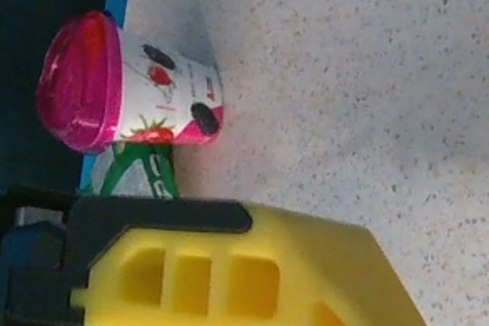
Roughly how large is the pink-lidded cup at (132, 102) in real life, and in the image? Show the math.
Actual span ~ 12.7 cm
Edges: (44, 58), (208, 141)
Span in pixels = sqrt((208 - 44)**2 + (141 - 58)**2) = 184 px
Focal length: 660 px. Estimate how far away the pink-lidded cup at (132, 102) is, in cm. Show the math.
Depth = focal length * actual span / span in pixels = 660 * 12.7 / 184 = 45.6 cm
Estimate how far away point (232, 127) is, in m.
0.49
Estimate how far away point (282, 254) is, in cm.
11.2
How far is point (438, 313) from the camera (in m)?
0.34
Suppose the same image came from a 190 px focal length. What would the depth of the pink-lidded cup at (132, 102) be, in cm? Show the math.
Depth = focal length * actual span / span in pixels = 190 * 12.7 / 184 = 13.1 cm
